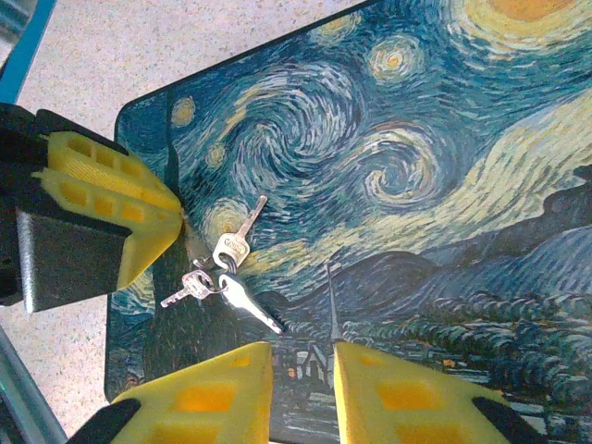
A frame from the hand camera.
how far away is the spot at (x=119, y=54) from the camera in this shot
Answer in cm. Just the number.

37.9

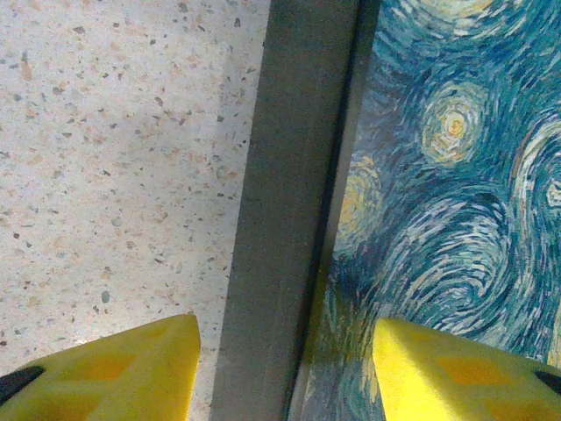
how far away is the spot at (x=166, y=160) from the camera in this shot
Answer in cm. Just the number.

14.4

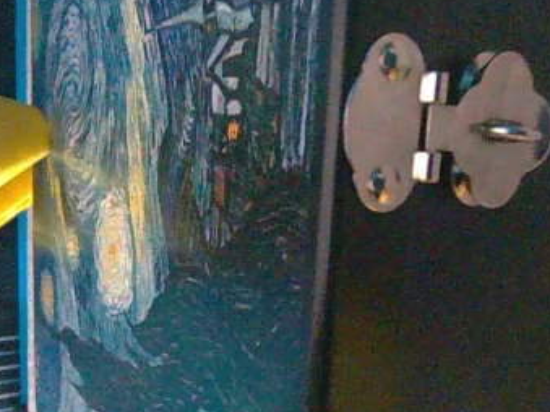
how far away is the spot at (x=406, y=305) from the camera in this shot
Answer in cm. Just the number.

9.1

